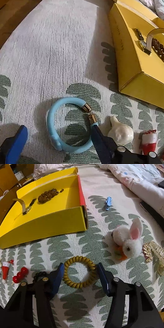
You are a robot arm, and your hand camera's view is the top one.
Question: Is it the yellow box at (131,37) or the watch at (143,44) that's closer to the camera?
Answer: the yellow box

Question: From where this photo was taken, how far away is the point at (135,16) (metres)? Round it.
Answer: 0.28 m

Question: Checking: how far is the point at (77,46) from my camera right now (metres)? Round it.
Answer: 0.18 m

